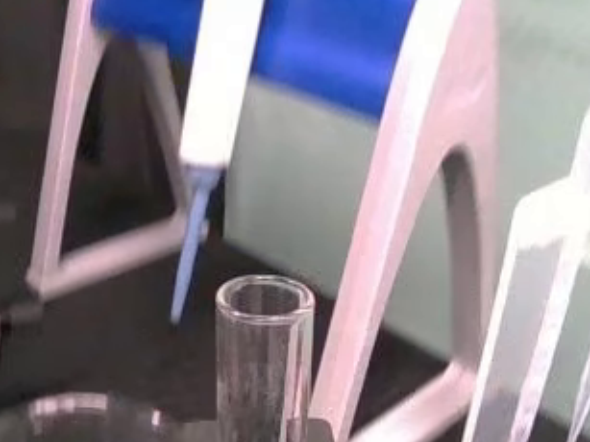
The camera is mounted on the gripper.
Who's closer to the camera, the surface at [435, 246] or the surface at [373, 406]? The surface at [373, 406].
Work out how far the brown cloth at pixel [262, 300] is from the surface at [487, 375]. Brown cloth not visible.
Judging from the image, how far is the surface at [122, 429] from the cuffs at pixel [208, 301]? Cuffs not found.
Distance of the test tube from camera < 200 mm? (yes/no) Yes.
